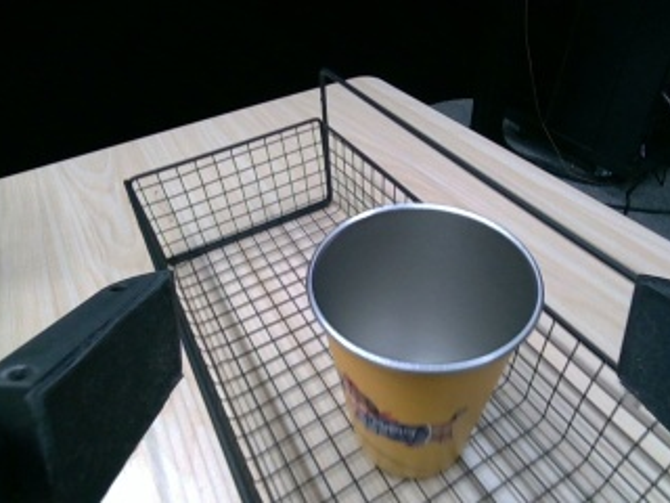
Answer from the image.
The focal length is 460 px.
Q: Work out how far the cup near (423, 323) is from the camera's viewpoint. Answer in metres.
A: In this image, the depth of the cup near (423, 323) is roughly 0.228 metres.
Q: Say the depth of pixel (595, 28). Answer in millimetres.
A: Pixel (595, 28) appears at a camera distance of 1315 millimetres.
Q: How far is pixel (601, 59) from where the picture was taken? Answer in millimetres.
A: The z-distance from the camera to pixel (601, 59) is 1339 millimetres.
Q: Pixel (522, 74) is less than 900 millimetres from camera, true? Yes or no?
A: No
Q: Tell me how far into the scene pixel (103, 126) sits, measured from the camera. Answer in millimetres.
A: In this image, the depth of pixel (103, 126) is roughly 874 millimetres.
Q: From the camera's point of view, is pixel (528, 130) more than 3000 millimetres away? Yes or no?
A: No
